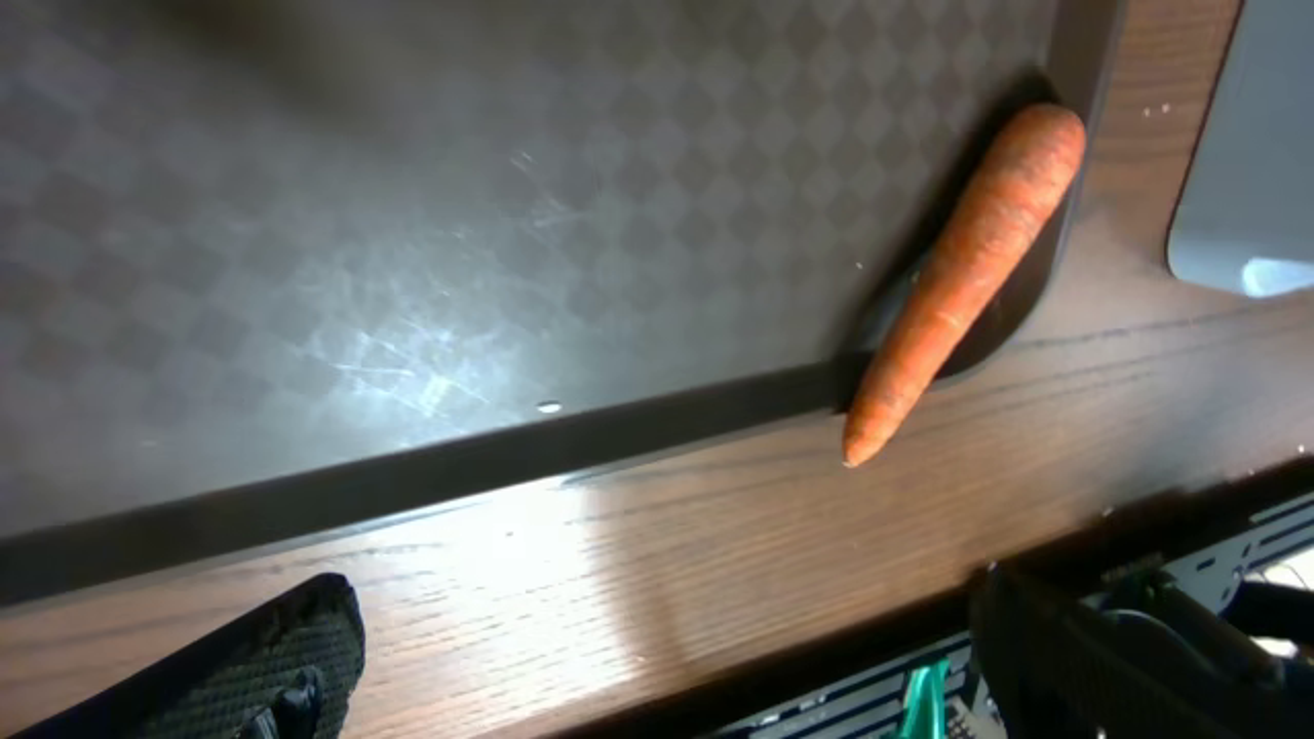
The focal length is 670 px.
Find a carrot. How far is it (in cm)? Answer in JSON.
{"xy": [1019, 183], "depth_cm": 20.9}
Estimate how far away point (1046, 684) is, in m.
0.079
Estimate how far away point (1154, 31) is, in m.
0.236
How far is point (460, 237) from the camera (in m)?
0.180
